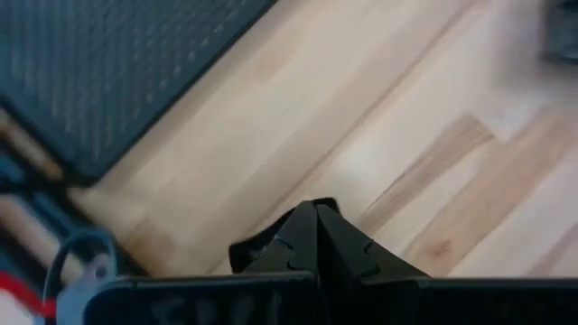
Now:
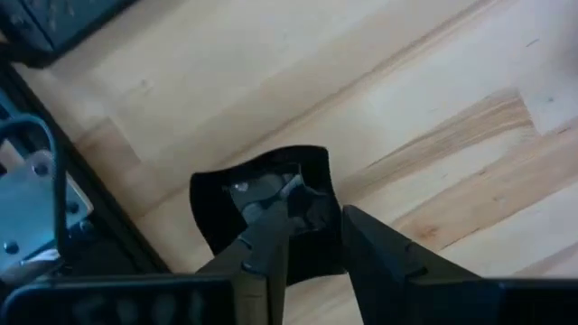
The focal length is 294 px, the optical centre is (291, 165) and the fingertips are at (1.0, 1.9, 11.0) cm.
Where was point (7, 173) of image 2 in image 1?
[69, 286]
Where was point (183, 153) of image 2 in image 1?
[214, 230]
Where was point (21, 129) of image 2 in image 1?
[81, 242]
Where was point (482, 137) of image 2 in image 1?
[459, 156]
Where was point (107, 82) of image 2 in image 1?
[144, 186]
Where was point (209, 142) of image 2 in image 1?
[234, 215]
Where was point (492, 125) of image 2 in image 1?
[463, 146]
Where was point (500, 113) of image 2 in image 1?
[466, 134]
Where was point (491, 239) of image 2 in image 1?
[498, 242]
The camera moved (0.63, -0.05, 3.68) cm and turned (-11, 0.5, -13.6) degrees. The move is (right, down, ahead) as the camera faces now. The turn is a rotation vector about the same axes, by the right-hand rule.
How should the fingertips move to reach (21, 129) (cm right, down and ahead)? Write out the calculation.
Match in image 1: (81, 242)
Lens distortion: small
With the camera's turn undone = (81, 242) rotated by (11, -0.5, 13.6) degrees = (75, 134)
Disparity in x = 75 − 21 = 54 px
Pixels from centre = 75 − 291 = -216 px
Depth = (focal length × move right − pixels from centre × move ahead) ÷ disparity = (294 × 0.63 − (-216) × 3.68) ÷ 54 = (185.22 − (-794.88)) ÷ 54 = 980.1 ÷ 54 = 18.2 cm
Right of the camera ≈ -17.0 cm
Down from the camera ≈ -2.2 cm
Offset = (right, down, depth) − fingertips = (-17.0, -2.2, 18.2) − (1.0, 1.9, 11.0) = (-18.0, -4.1, 7.2) cm
Between the fingers? no
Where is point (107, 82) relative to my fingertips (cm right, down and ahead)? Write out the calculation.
Match in image 1: (144, 186)
Lens distortion: small
With the camera's turn undone = (144, 186) rotated by (11, -0.5, 13.6) degrees = (144, 93)
Disparity in x = 144 − 107 = 37 px
Pixels from centre = 144 − 291 = -147 px
Depth = (focal length × move right − pixels from centre × move ahead) ÷ disparity = (294 × 0.63 − (-147) × 3.68) ÷ 37 = (185.22 − (-540.96)) ÷ 37 = 726.18 ÷ 37 = 19.6 cm
Right of the camera = (x − centre x) × depth ÷ focal length = (107 − 291) × 19.6 ÷ 294 = -12.3 cm
Down from the camera = (y − centre y) × depth ÷ focal length = (82 − 165) × 19.6 ÷ 294 = -5.5 cm
Offset = (right, down, depth) − fingertips = (-12.3, -5.5, 19.6) − (1.0, 1.9, 11.0) = (-13.3, -7.4, 8.6) cm
Between the fingers? no
